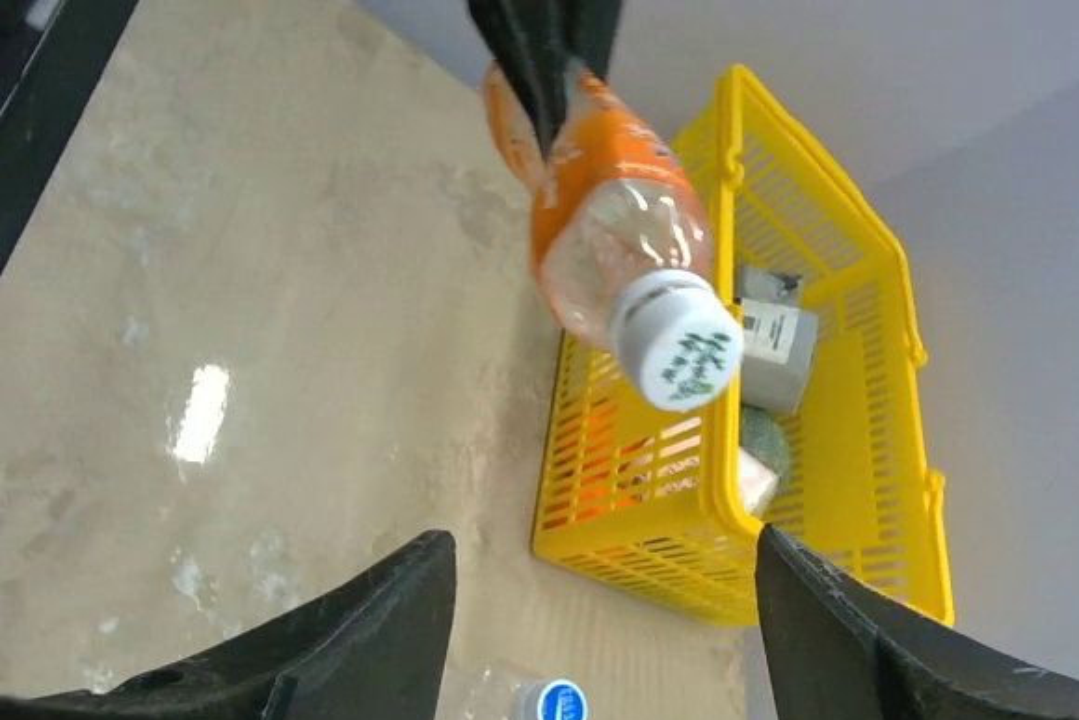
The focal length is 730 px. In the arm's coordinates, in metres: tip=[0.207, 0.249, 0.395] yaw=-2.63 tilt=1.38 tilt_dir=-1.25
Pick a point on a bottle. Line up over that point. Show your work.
Bottle: at (622, 255)
Spot straight below the gripper: (115, 692)
Offset right in the picture: about 0.012 m
Offset up in the picture: about 0.085 m
Picture right, in the arm's axes = (cos(yaw), sin(yaw)) = (cos(-2.63), sin(-2.63)) = (-0.872, -0.490)
Picture up, in the arm's axes = (-sin(yaw), cos(yaw)) = (0.490, -0.872)
Move = offset right * picture right + offset up * picture up = 0.012 * (-0.872, -0.490) + 0.085 * (0.490, -0.872) = (0.031, -0.080) m
Goal = tip + move = (0.207, 0.249) + (0.031, -0.080) = (0.238, 0.169) m
Distance to move = sqrt(0.031^2 + (-0.080)^2) = 0.086 m
Already lined up (within 0.02 m)? 0.086 >= 0.02, so no
